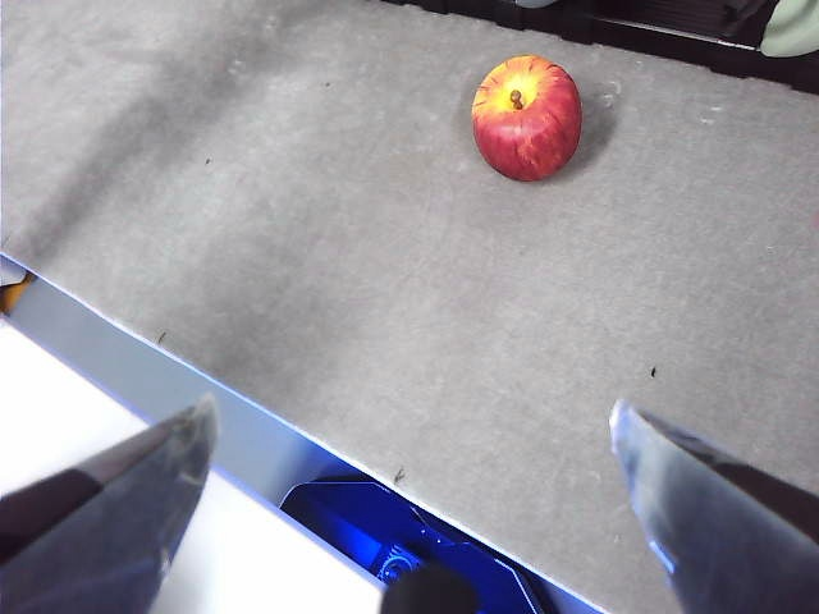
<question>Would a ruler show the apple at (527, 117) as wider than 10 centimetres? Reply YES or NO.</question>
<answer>NO</answer>
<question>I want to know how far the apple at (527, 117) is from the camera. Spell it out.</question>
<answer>thirty-five centimetres</answer>
